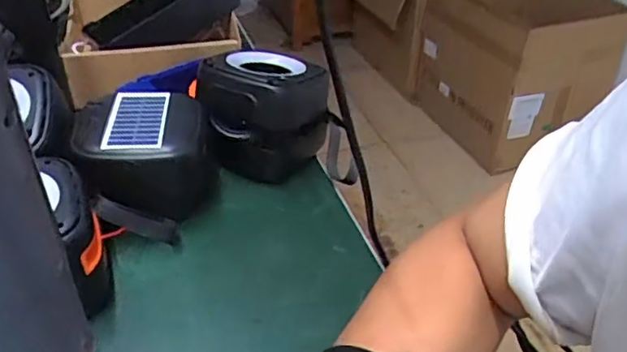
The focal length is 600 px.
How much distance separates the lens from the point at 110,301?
1.481ft

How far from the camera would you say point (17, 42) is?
1.833 ft

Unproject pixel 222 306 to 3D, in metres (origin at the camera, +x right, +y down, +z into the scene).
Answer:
(-0.069, 0.099, 0.458)

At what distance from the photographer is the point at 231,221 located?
1.742ft

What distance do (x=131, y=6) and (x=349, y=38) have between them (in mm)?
1635

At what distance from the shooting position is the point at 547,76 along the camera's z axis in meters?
1.502

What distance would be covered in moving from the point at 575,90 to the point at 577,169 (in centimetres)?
136.7

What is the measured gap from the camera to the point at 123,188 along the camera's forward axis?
0.494 m

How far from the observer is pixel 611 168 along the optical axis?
0.268 meters

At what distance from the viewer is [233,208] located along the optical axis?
54.7 cm

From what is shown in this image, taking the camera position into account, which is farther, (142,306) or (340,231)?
(340,231)

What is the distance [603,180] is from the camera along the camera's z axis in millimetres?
273

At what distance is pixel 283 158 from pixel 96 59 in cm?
24.7

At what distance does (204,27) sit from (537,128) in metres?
1.181

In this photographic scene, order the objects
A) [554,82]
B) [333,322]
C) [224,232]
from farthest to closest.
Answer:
[554,82] > [224,232] > [333,322]

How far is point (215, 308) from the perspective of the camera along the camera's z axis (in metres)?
0.455

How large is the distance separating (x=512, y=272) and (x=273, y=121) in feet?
0.895

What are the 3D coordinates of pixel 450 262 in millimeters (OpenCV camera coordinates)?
(83, 53, 366)

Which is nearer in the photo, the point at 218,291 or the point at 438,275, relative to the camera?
the point at 438,275

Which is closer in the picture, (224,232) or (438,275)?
(438,275)

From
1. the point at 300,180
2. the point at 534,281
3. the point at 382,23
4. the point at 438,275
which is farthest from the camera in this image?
the point at 382,23

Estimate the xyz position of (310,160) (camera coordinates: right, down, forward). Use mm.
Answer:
(-3, -15, 590)

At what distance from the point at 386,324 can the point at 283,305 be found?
120 millimetres
